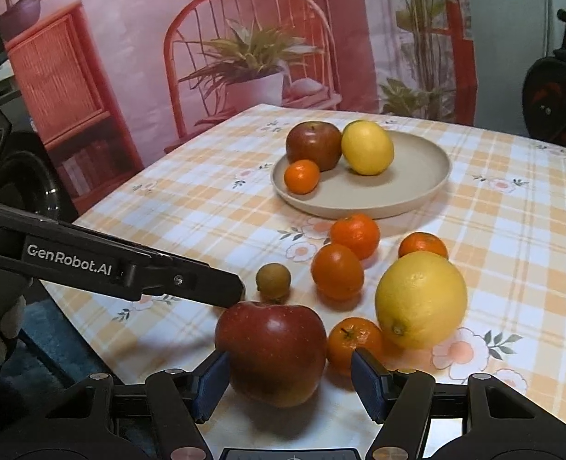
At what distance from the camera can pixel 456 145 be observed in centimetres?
42.2

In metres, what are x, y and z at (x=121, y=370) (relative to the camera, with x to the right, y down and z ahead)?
(-0.129, 0.107, 0.233)

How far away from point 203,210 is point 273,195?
8.4cm

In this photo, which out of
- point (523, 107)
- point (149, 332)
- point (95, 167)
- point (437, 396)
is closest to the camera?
point (437, 396)

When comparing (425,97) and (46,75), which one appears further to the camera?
(425,97)

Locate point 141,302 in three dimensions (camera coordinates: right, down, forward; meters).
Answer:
(-0.131, 0.064, 0.292)

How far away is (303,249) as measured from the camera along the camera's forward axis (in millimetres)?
303

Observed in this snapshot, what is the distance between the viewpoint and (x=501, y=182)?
328 mm

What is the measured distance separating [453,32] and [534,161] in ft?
2.342

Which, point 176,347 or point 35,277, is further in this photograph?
point 176,347

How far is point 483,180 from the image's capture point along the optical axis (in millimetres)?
338

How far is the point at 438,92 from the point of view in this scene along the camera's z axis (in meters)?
0.914

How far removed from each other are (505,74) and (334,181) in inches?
55.45

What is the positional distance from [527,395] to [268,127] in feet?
1.854

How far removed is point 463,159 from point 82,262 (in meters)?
0.418

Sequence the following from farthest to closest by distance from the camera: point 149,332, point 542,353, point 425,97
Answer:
point 425,97
point 149,332
point 542,353

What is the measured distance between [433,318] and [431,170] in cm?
23.6

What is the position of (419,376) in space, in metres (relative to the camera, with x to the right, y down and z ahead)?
(0.040, 0.042, 0.089)

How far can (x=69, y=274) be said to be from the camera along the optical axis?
108 millimetres

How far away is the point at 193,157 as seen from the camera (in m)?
0.562

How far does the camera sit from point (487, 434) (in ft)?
0.172

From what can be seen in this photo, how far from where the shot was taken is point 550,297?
0.195 metres

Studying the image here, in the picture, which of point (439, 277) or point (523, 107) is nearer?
point (439, 277)
